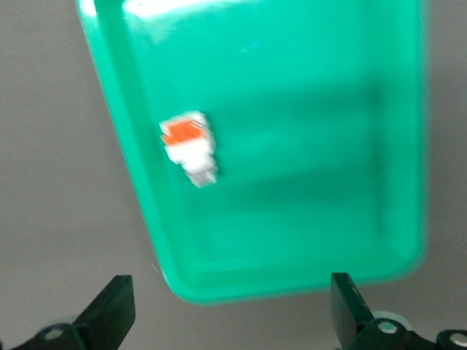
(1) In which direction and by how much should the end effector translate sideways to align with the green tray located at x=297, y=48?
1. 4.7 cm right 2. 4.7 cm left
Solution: 1.
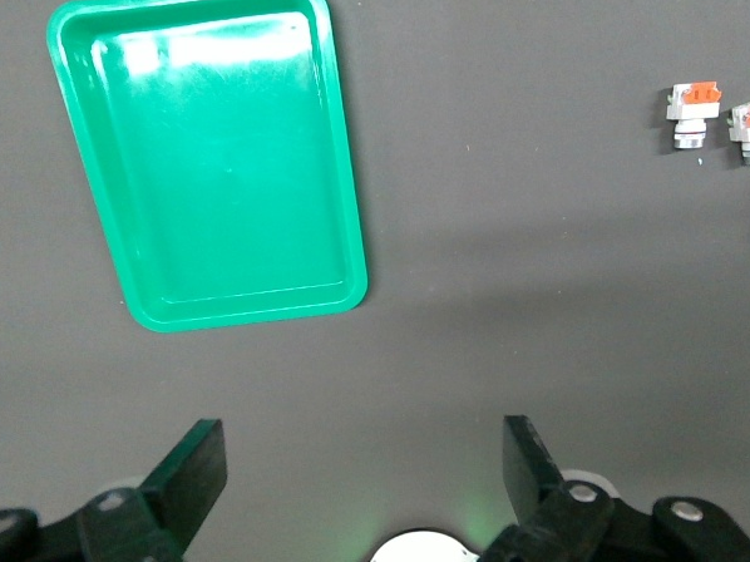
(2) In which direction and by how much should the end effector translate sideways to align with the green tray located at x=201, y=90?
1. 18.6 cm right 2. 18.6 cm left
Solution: 2.
